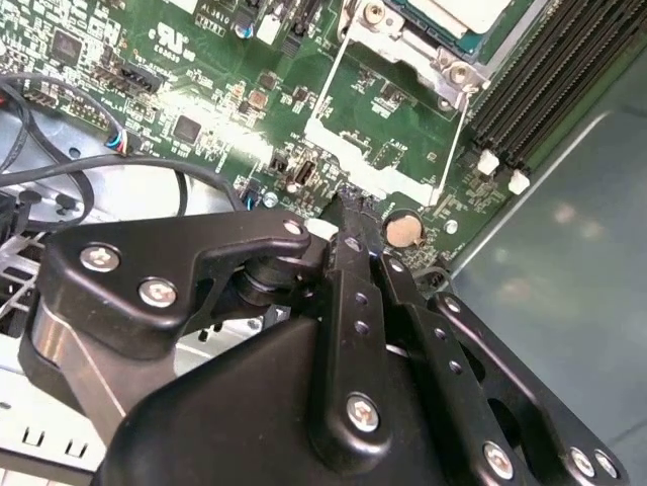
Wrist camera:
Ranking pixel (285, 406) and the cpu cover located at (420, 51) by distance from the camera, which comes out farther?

The cpu cover located at (420, 51) is more distant.

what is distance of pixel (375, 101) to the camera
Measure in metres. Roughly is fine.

About 0.19 metres from the camera.

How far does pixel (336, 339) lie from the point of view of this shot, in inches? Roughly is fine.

Roughly 3 inches from the viewpoint.

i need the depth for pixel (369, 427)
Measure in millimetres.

Pixel (369, 427) sits about 60 millimetres away.

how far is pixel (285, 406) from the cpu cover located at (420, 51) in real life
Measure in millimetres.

Close to 159 millimetres.

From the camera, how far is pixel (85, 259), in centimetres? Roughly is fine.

Depth: 7 centimetres.

